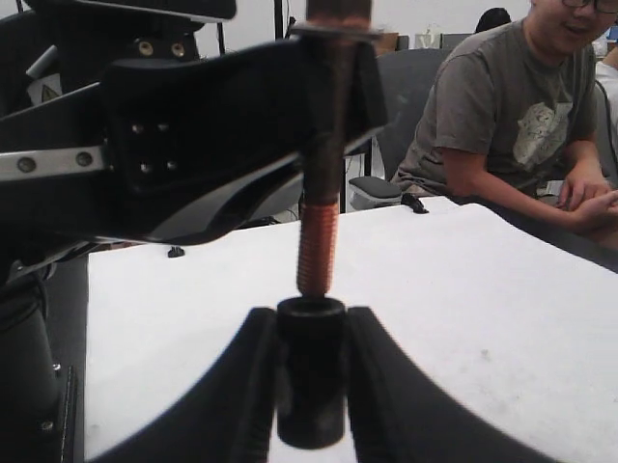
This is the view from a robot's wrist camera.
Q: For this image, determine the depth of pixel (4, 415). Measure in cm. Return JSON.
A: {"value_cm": 33.3}
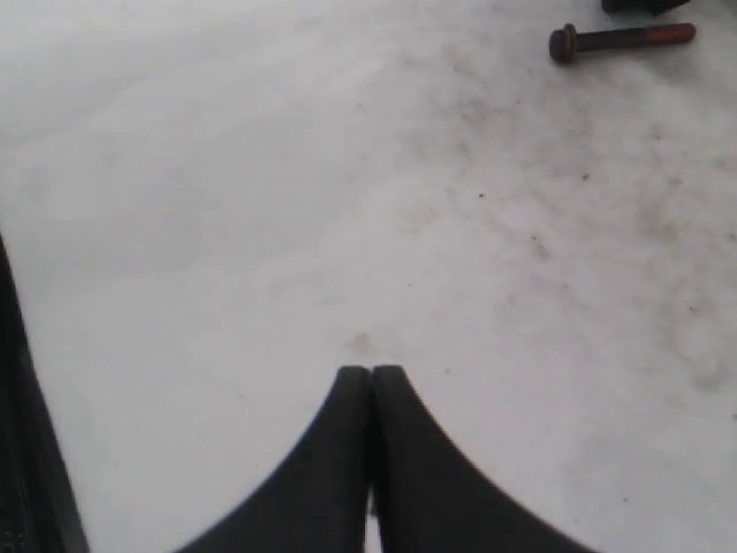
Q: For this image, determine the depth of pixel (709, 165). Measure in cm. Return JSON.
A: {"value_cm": 26.3}
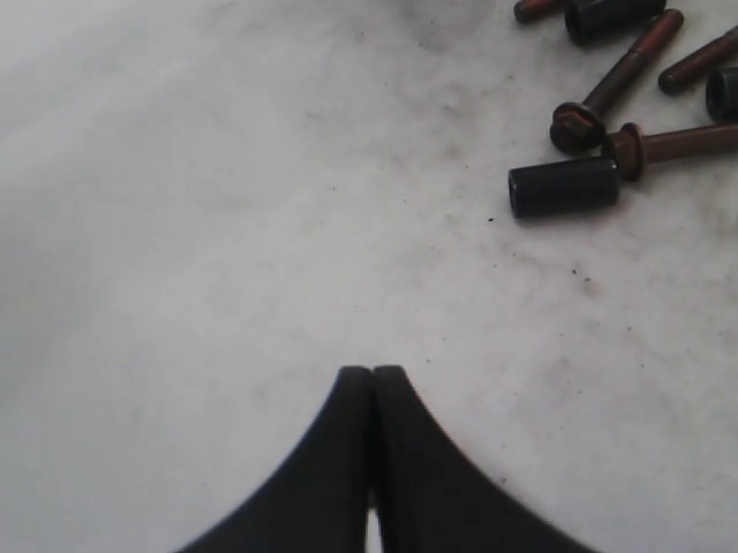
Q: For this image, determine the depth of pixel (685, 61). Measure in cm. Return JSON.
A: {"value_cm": 21.5}
